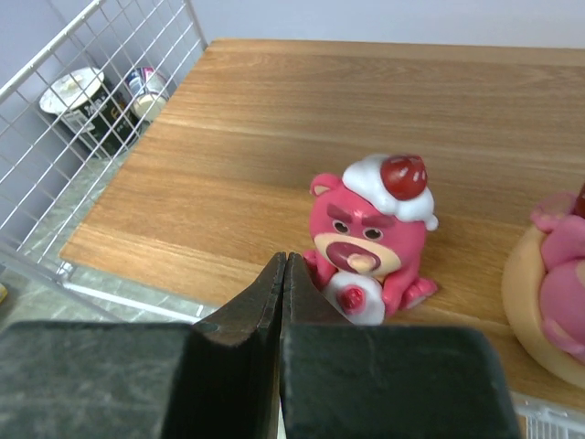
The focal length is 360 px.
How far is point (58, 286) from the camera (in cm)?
18.4
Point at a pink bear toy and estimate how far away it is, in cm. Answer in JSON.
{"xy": [372, 217], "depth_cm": 9.9}
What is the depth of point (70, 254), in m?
0.180
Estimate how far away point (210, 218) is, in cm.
17.8
